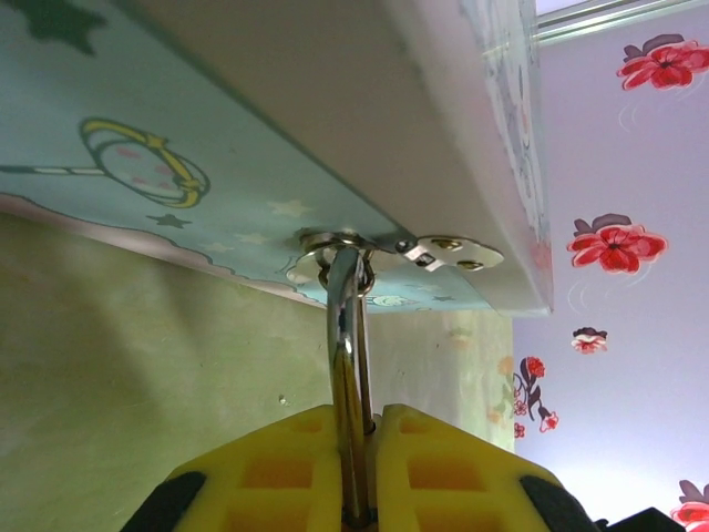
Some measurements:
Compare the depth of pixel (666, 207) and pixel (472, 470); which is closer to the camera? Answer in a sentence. Checking pixel (666, 207) against pixel (472, 470), the one with less depth is pixel (472, 470).
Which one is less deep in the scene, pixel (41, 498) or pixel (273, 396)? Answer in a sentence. When pixel (41, 498) and pixel (273, 396) are compared by distance to the camera, the closer is pixel (41, 498).
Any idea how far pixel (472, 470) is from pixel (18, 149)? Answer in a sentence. The 3D distance between pixel (472, 470) and pixel (18, 149) comes to 7.2 cm.
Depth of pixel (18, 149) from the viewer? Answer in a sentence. From where the picture was taken, pixel (18, 149) is about 4.6 cm away.
